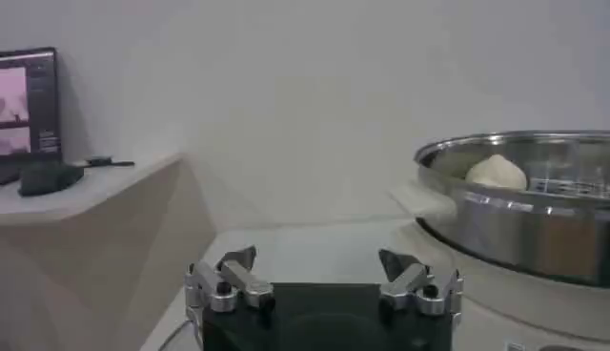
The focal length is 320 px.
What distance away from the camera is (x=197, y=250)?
80.2 centimetres

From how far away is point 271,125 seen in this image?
706mm

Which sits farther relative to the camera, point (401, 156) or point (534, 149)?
point (401, 156)

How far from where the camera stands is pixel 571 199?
0.770 feet

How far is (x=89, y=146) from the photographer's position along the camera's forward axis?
75.2cm

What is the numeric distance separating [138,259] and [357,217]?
0.580m

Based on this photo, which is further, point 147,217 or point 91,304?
point 91,304

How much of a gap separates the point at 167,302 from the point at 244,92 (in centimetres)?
60.3

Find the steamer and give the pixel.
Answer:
(534, 215)

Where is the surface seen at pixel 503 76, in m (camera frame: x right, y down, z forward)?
(0.407, -0.201, 0.633)

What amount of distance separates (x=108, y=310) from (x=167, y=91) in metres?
0.643

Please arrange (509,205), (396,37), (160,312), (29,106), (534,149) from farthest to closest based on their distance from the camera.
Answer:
(160,312)
(29,106)
(396,37)
(534,149)
(509,205)

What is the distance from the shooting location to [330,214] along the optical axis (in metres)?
0.743

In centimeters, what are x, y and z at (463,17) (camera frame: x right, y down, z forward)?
(31.6, -31.1, 61.4)

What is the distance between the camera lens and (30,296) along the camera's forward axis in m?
0.885

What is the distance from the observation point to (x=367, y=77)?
2.173 feet

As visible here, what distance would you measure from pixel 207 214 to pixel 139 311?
37.1 cm

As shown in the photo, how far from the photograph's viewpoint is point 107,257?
2.720ft

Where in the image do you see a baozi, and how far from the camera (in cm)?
(497, 173), 42.1 cm
